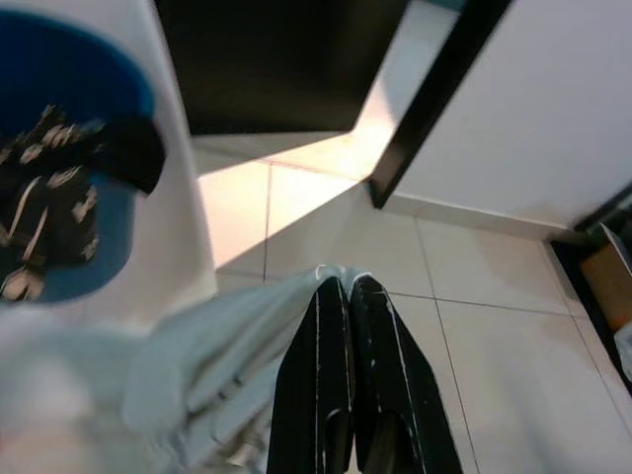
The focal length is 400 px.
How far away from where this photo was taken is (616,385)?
118.1cm

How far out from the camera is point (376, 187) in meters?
1.272

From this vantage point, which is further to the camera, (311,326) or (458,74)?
(458,74)

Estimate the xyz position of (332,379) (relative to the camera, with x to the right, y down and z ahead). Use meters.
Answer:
(0.002, 0.025, 0.071)

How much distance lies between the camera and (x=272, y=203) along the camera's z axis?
1.153 m

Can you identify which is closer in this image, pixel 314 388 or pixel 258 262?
pixel 314 388

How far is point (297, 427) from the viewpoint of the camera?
65 mm

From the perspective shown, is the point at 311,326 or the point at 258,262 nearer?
the point at 311,326

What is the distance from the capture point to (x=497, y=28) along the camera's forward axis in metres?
0.896

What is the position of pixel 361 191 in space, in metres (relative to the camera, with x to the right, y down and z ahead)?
(0.139, -0.145, 1.304)

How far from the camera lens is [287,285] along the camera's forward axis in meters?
0.126

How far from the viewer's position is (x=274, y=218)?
1123 millimetres

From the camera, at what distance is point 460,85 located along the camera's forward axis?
0.990 metres

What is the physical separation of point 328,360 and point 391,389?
1.2cm

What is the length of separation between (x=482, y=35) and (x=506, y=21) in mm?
53

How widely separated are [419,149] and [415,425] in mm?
1127

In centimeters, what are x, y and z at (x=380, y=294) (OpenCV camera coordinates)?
(1.4, 1.4, 9.4)

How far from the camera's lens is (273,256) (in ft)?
3.436

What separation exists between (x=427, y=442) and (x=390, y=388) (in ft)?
0.034

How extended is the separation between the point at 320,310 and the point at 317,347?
0.036 ft
